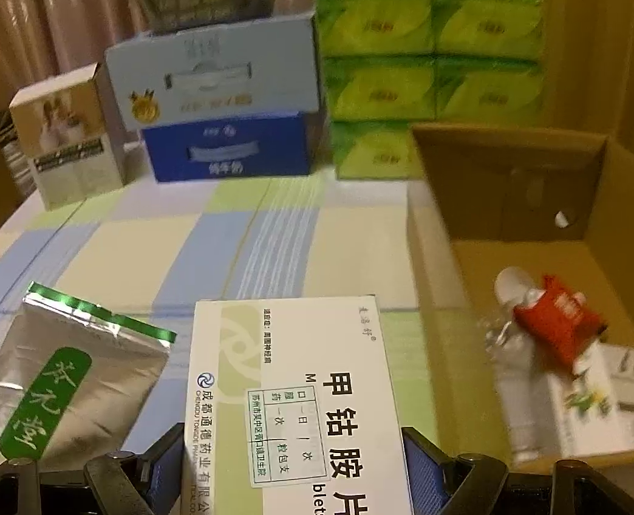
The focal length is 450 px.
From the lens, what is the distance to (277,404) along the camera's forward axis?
0.132 meters

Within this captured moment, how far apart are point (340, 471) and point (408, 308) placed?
0.285 m

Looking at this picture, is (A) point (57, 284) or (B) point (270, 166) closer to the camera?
(A) point (57, 284)

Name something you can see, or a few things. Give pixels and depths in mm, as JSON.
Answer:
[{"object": "red packet", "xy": [560, 319], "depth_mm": 209}, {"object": "small printed box", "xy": [65, 136], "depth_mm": 565}, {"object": "white medicine box", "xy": [296, 410], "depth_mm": 131}]

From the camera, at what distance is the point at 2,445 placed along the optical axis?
0.428 ft

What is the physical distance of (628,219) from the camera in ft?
1.171

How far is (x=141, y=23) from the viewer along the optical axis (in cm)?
134.1

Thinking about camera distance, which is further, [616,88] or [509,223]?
[616,88]

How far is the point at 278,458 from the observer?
11.9 centimetres

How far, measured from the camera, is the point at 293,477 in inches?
4.55

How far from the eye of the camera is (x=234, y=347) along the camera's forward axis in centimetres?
14.6

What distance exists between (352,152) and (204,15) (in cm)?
25.7

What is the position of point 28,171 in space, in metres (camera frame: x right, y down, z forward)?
(-1.027, -0.350, 1.392)

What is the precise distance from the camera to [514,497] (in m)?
0.077

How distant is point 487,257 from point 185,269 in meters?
0.310

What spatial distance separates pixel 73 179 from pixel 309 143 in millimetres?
349

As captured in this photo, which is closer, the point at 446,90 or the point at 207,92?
the point at 446,90

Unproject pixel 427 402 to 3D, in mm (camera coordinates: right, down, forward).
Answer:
(81, 103, 310)
